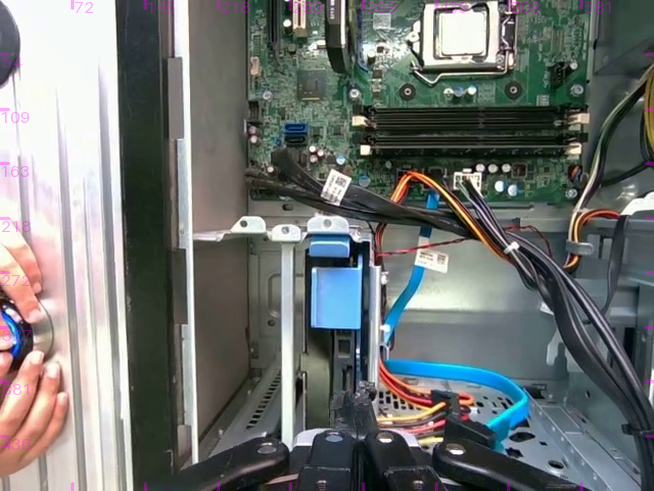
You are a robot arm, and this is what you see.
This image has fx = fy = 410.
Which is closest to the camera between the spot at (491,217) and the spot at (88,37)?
the spot at (491,217)
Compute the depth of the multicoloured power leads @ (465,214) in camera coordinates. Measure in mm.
roughly 248 millimetres
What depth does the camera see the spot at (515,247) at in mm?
roughly 244 millimetres
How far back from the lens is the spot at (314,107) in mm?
roughly 303 millimetres
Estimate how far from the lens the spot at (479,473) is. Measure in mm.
roughly 101 millimetres
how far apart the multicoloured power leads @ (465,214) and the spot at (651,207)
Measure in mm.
roughly 96 millimetres
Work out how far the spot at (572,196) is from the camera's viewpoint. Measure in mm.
roughly 288 millimetres
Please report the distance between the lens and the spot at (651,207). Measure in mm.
roughly 217 millimetres
